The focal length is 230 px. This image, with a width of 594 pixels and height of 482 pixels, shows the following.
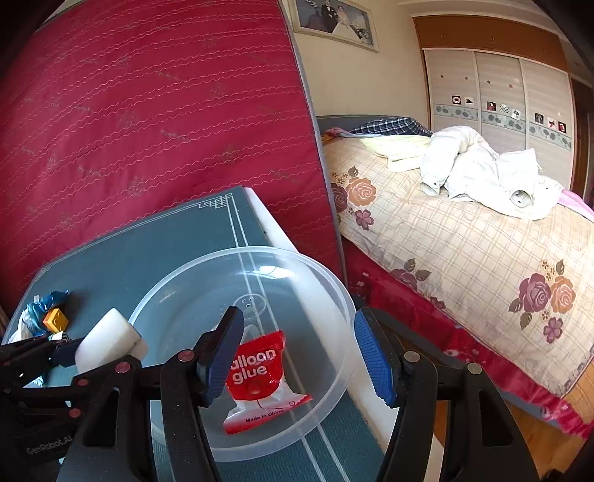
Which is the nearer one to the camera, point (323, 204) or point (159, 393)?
point (159, 393)

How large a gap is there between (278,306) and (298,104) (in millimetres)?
718

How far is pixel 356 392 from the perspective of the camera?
0.150m

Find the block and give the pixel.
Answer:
(108, 337)

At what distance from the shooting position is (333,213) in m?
0.816

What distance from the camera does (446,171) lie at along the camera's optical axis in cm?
66.9

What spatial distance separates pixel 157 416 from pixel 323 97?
6.822 ft

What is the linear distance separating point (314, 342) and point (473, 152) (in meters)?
0.979

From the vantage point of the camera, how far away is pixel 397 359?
0.239 feet

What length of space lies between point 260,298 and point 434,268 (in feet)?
2.178

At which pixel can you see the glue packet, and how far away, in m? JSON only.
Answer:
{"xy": [259, 375], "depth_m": 0.148}

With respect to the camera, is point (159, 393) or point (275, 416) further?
point (275, 416)

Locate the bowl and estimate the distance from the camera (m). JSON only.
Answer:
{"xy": [334, 281], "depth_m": 0.209}

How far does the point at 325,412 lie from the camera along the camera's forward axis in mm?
115

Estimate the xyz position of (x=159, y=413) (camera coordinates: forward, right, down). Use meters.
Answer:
(0.123, -0.109, 0.128)

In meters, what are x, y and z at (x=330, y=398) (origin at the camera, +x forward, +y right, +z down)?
(0.121, 0.021, 0.092)

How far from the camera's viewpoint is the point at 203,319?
227 millimetres

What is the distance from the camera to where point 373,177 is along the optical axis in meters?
0.856

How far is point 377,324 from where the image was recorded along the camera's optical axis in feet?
0.314

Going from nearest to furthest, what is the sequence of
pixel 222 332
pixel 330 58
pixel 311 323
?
1. pixel 222 332
2. pixel 311 323
3. pixel 330 58
